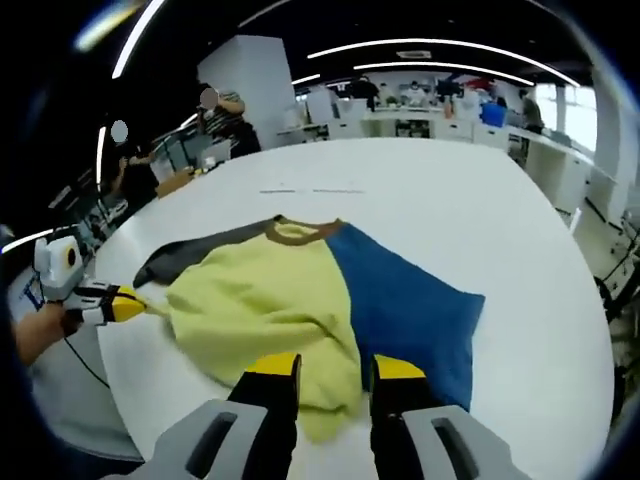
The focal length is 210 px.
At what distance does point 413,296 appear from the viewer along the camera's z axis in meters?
0.192

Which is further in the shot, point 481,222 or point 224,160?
point 224,160

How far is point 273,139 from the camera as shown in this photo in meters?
2.644

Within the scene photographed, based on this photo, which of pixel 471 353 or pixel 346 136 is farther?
pixel 346 136

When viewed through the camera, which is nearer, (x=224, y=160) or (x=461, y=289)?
(x=461, y=289)

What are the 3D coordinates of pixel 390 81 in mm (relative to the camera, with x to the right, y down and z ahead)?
(1398, -4099, 3512)

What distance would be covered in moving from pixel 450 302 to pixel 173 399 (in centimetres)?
31.2

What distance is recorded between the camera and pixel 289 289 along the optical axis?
22.9 cm

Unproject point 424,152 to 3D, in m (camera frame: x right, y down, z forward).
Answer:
(0.289, -0.323, 0.548)

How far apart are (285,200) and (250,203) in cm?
9.9

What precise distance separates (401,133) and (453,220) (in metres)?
4.347

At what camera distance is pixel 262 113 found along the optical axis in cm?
239.0

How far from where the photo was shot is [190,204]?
2.132ft

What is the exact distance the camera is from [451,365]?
4.19 inches

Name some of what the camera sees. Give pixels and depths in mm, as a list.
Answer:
- blue sleeve (400,300): 192 mm
- sweatshirt (280,300): 205 mm
- table (480,200): 304 mm

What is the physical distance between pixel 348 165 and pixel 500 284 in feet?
1.550

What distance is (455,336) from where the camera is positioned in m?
0.131

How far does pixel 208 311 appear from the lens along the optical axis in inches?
7.25
